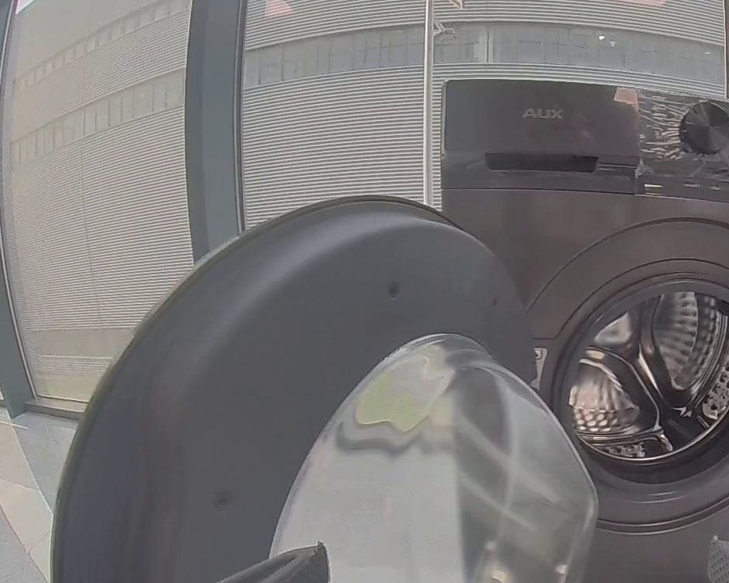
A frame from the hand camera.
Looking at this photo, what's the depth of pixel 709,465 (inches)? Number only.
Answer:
15.6
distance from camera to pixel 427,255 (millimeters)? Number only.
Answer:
244
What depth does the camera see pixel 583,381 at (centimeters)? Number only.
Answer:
70.9
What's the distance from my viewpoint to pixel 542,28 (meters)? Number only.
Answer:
0.926
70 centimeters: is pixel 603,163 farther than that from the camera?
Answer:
no
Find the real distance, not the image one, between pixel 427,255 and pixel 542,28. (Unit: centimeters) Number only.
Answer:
104.7
